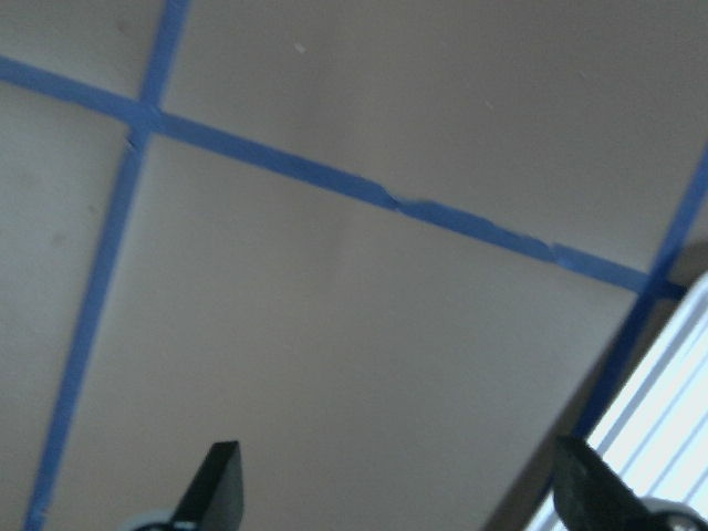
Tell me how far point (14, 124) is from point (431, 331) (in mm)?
201

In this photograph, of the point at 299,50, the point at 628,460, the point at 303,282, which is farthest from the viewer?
the point at 628,460

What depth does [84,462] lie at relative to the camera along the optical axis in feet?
0.816

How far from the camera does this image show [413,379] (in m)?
0.242

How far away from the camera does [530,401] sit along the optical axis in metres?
0.245

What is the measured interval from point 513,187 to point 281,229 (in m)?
0.103

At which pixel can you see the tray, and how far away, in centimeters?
[663,426], 24.8 centimeters

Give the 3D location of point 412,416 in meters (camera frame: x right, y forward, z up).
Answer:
(0.027, 0.246, -0.072)

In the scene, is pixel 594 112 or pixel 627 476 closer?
pixel 594 112

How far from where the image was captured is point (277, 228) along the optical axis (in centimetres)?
22.6

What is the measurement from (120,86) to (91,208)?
0.053m

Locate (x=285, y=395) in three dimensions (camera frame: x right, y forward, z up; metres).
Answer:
(-0.033, 0.243, -0.061)

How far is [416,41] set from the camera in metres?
0.211

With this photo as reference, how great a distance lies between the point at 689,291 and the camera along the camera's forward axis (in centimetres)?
23.4

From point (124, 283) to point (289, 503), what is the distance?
0.437 feet

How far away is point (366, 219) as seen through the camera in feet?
0.741

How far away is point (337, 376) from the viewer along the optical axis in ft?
0.792

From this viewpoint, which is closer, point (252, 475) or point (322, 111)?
point (322, 111)
